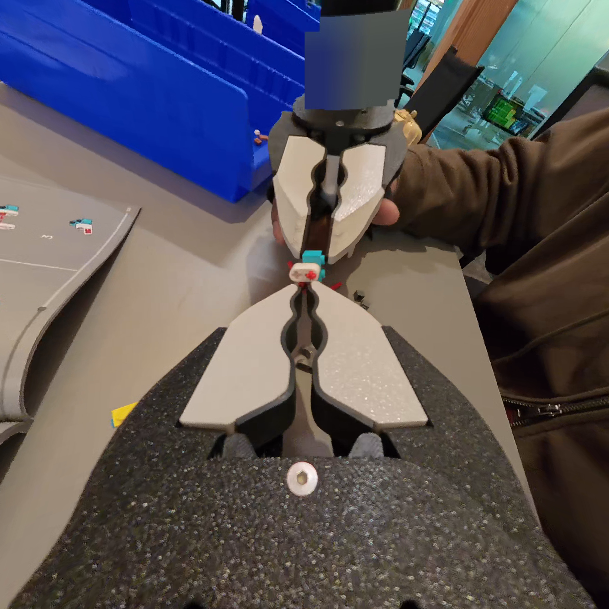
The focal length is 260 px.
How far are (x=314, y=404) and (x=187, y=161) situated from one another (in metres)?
0.28

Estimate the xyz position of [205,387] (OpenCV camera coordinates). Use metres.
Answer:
(-0.028, 0.024, 0.073)

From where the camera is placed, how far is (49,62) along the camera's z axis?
8.92 inches

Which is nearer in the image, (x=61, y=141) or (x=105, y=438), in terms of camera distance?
(x=105, y=438)

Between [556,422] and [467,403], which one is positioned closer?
[467,403]

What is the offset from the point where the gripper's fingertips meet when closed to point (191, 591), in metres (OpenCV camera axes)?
(-0.016, 0.051, -0.107)

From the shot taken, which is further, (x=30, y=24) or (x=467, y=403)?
(x=30, y=24)

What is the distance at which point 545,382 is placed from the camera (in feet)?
0.79

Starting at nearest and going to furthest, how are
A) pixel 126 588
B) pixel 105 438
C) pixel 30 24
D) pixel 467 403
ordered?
1. pixel 126 588
2. pixel 467 403
3. pixel 105 438
4. pixel 30 24

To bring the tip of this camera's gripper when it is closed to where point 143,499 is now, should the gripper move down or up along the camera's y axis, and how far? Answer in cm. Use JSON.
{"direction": "down", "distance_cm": 4.5}

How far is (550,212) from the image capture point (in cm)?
29.5

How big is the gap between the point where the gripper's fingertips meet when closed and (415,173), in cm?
23.7

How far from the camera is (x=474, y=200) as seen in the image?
1.033 ft

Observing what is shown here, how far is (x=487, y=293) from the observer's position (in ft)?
1.11

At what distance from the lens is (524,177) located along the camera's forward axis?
301 mm

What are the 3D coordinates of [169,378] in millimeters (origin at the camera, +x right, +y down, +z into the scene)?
(-40, 22, 75)

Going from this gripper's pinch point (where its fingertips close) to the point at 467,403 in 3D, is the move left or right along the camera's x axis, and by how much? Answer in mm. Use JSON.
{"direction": "right", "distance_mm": 45}

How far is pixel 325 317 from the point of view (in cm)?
10.1

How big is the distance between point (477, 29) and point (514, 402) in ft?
5.60

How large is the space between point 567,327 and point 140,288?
36.5cm

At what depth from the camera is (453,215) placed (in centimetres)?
32.7

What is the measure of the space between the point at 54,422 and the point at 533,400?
14.03 inches

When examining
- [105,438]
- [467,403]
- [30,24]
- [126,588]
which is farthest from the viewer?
[30,24]

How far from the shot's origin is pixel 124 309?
0.17 meters

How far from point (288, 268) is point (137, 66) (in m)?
0.20

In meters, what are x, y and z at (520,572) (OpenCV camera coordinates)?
(0.033, 0.041, 0.039)

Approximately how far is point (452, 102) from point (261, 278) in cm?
93.2
